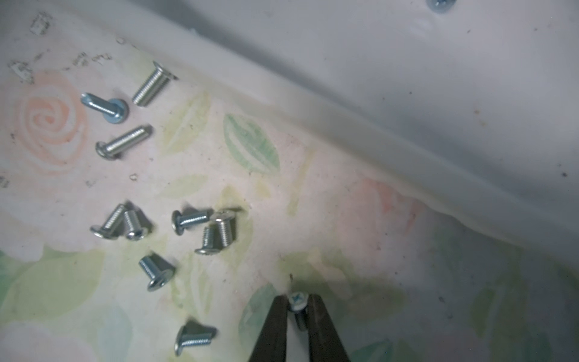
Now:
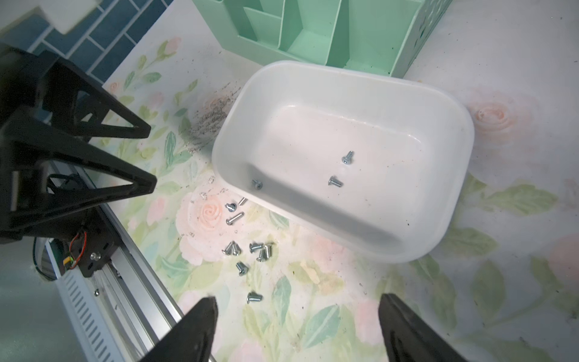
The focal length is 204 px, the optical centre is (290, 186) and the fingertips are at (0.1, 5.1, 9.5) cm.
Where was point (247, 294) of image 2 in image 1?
[176, 325]
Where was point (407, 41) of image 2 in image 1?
out of view
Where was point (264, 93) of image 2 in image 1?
out of view
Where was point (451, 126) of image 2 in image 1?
out of view
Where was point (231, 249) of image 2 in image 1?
[122, 226]
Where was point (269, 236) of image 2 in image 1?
[228, 192]
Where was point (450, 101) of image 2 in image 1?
out of view
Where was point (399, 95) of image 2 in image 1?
out of view
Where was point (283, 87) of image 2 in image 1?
out of view
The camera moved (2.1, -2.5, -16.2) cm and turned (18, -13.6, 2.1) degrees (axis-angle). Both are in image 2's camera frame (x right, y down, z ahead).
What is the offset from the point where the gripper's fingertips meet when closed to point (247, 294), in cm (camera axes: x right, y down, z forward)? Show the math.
Match in image 1: (176, 325)
Lens distortion: small
With the camera's turn undone = (176, 325) rotated by (-18, 13.6, -2.1) degrees = (215, 427)
Disparity in y = 427 − 294 = 133 px
Pixels from centre = 427 − 186 = 241 px
Depth = (focal length × move down − pixels from centre × move ahead) ÷ disparity = (204 × (-2.5) − 241 × (-16.2)) ÷ 133 = (-510 − (-3904.2)) ÷ 133 = 3394.2 ÷ 133 = 25.5 cm
Right of the camera ≈ -5.5 cm
Down from the camera ≈ 12.5 cm
Offset = (right, down, depth) − fingertips = (-5.5, 12.5, 25.5) − (0.1, 5.1, 9.5) = (-5.6, 7.4, 16.0) cm
Between the fingers? no
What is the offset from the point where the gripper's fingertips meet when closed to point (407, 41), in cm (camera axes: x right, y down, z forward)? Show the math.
Match in image 1: out of view, so can't triangulate
Depth ≈ 21.2 cm
Right of the camera ≈ 12.1 cm
Down from the camera ≈ -14.1 cm
Offset = (right, down, depth) − fingertips = (12.1, -14.1, 21.2) − (0.1, 5.1, 9.5) = (12.0, -19.2, 11.7) cm
Between the fingers? no
